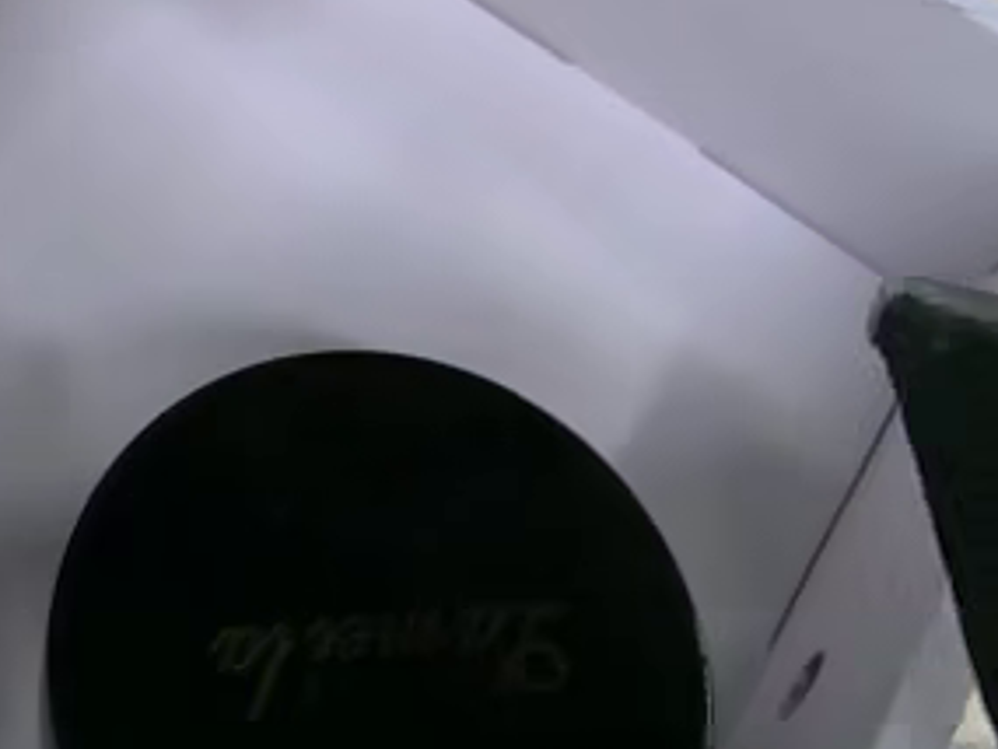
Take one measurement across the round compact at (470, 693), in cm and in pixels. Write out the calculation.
Actual size ~ 4.7 cm
Edge pixels: (47, 693), (705, 693)
Size in the image = 705 - 47 = 658 px
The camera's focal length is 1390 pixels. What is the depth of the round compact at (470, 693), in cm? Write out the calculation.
Depth = focal length * actual size / size in the image = 1390 * 4.7 / 658 = 9.9 cm
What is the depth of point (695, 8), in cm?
16.7
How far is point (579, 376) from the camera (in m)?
0.164
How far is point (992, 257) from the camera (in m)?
0.162
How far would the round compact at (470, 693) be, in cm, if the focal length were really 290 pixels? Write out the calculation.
Depth = focal length * actual size / size in the image = 290 * 4.7 / 658 = 2.1 cm
